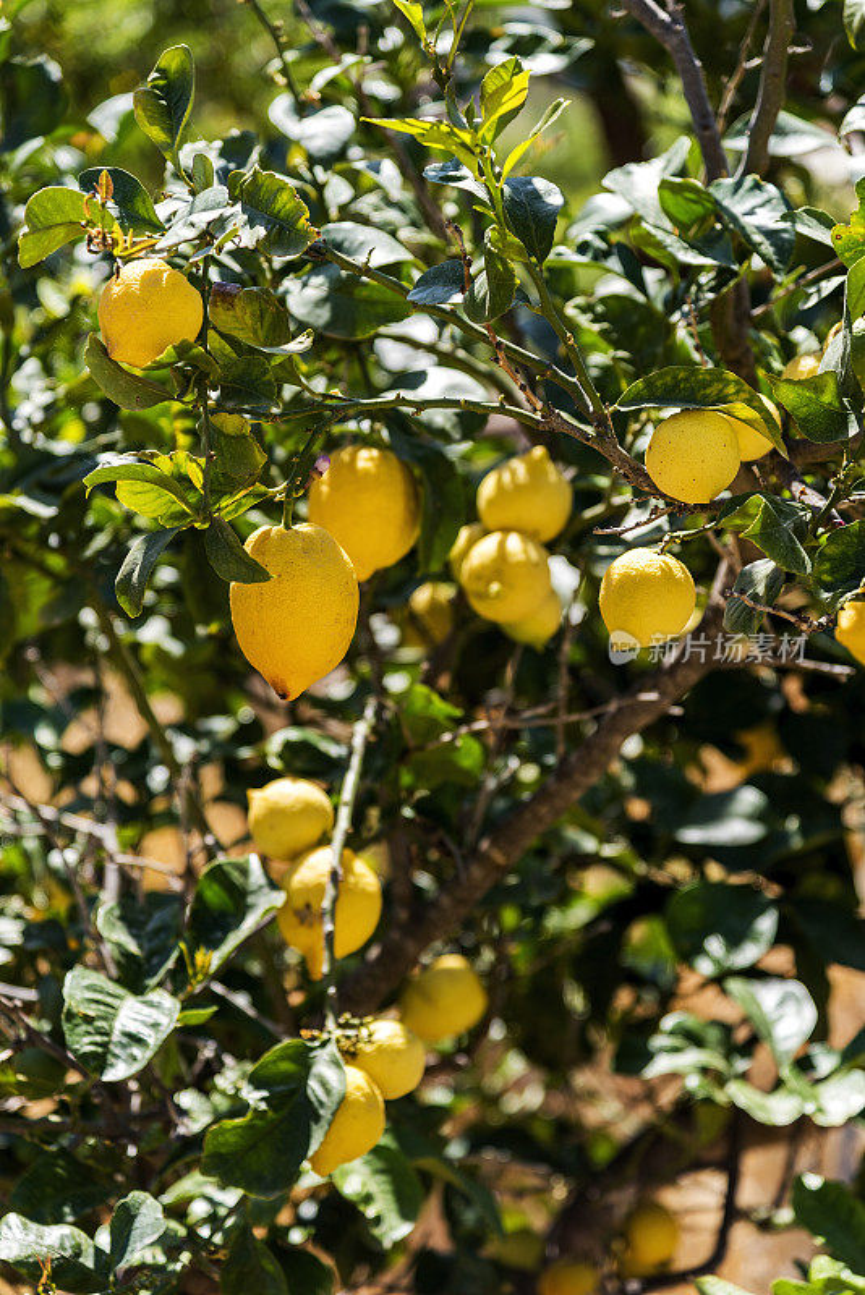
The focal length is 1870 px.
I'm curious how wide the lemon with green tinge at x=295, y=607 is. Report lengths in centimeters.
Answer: 6.7
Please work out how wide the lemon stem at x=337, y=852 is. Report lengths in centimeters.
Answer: 0.8
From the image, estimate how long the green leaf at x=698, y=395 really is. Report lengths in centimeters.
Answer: 7.4
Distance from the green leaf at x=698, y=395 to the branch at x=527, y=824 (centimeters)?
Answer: 40.3
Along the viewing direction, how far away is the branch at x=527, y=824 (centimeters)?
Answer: 128.5
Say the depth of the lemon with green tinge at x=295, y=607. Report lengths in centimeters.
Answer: 98.0
